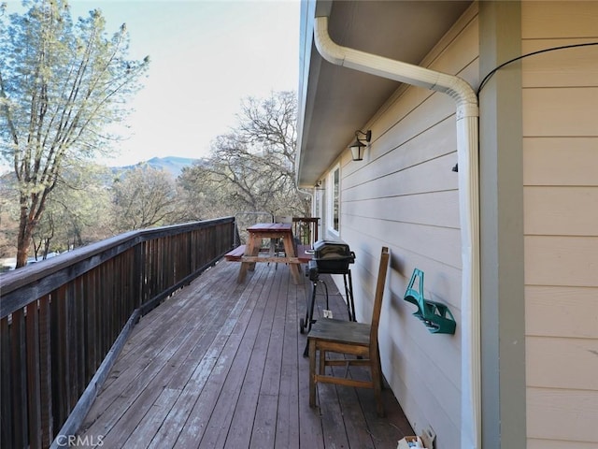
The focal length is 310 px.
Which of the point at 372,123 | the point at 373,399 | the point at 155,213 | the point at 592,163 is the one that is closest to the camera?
the point at 592,163

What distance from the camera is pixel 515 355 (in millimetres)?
1020

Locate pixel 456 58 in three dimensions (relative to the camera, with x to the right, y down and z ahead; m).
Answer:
(0.68, -0.72, 1.32)

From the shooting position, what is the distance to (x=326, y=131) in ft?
10.4

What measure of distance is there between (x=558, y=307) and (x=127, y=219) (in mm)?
18644

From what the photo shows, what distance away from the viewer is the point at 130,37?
12750 millimetres

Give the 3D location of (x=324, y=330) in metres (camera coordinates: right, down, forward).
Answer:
(0.17, 0.70, 2.01)

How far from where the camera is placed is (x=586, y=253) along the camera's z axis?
1018mm

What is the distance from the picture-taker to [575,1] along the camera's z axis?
104 centimetres

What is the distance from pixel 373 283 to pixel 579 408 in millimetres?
1687

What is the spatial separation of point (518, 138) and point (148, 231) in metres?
3.27

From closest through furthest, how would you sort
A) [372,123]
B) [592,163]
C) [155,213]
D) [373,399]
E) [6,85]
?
[592,163]
[373,399]
[372,123]
[6,85]
[155,213]

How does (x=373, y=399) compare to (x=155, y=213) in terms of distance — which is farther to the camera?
(x=155, y=213)

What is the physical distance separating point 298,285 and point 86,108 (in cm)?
1238

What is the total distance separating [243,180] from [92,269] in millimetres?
13408

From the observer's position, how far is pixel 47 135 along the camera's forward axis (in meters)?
11.5

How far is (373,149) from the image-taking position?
2744 millimetres

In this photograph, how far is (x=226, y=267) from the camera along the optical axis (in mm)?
6199

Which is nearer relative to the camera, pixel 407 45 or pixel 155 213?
pixel 407 45

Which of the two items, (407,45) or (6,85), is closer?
(407,45)

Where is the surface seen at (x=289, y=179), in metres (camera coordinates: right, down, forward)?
(-0.46, -2.13, 14.34)

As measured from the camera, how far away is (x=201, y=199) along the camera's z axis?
633 inches

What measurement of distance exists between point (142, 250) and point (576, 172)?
3.34m
